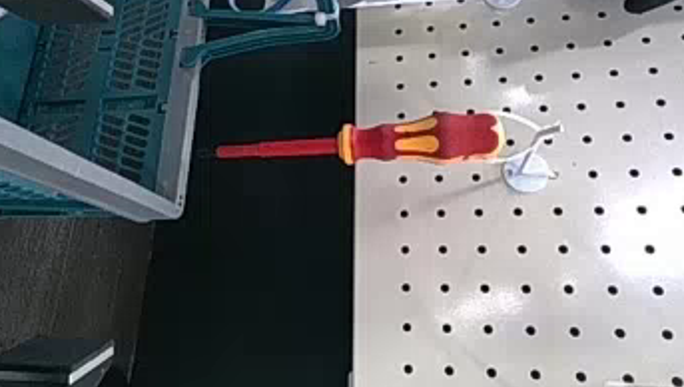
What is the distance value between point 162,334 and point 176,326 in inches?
0.77

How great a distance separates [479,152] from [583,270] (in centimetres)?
13.4

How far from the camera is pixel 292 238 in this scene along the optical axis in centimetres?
48.2

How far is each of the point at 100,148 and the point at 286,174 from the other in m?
0.233

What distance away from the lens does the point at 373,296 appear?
0.339 metres

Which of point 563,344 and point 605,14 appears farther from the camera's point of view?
point 605,14

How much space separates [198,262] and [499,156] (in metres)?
0.340

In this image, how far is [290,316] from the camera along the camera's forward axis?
0.462m

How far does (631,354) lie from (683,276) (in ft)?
0.220

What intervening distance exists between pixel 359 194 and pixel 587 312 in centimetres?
18.6

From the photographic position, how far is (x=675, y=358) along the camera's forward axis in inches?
11.93

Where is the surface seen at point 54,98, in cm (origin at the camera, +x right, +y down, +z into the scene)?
(-21.0, -6.9, 30.2)

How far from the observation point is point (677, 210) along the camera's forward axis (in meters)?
0.328

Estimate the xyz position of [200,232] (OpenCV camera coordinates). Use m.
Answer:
(-0.166, 0.045, 0.500)

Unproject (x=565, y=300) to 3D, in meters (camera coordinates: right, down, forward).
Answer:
(0.160, 0.077, 0.321)

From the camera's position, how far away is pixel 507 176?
0.350 metres

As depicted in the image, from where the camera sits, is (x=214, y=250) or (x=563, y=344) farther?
(x=214, y=250)

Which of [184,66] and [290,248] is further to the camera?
[290,248]

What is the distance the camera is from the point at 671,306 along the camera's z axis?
312mm

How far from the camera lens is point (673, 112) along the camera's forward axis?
1.140ft

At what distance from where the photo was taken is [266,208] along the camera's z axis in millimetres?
495

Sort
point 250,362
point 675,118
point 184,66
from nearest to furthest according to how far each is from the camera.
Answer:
point 184,66
point 675,118
point 250,362

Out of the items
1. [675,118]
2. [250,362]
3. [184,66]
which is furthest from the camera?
[250,362]
